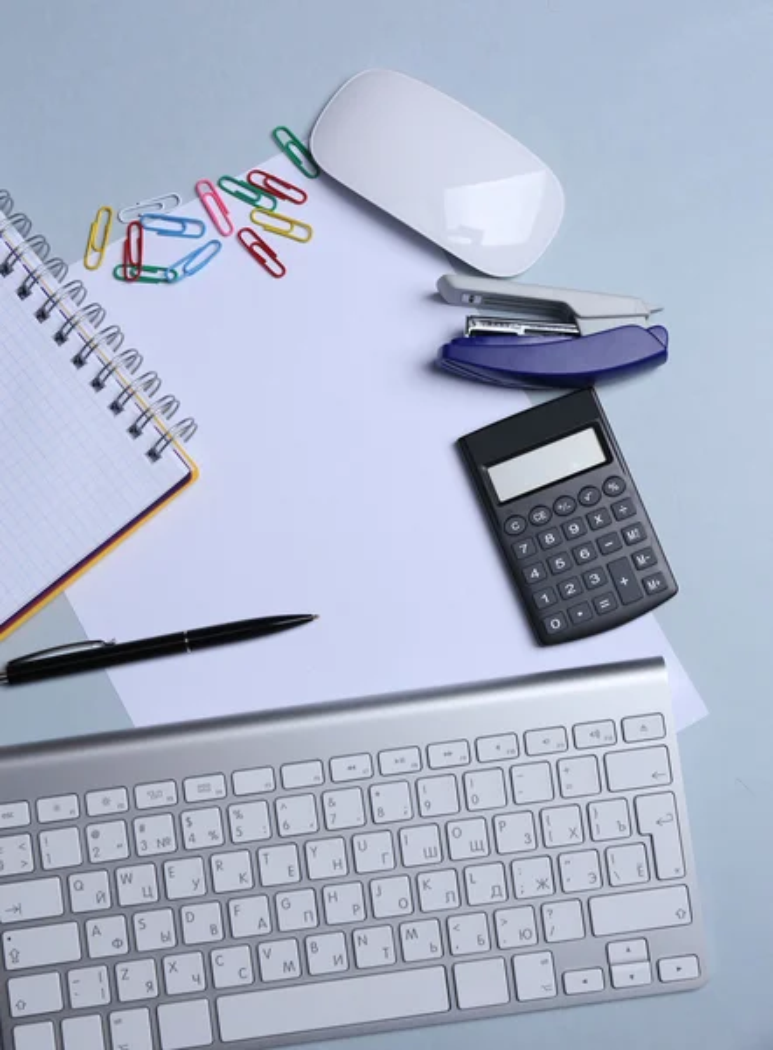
Let's figure out how wide the white computer mouse at (439, 170) is. Give it in centimeters. Leave out the unit.
5.4
Give the depth of the black calculator at (569, 518) relative to the camera. Give it in centimeters. Leave out the unit.
75.1
Would a 2 cm slot accommodate the paper clip at (98, 238) widthwise? Reply YES or NO.
YES
how wide would u say the blue paper clip at (172, 224) is
Give it in centimeters. Leave out the unit.
0.8
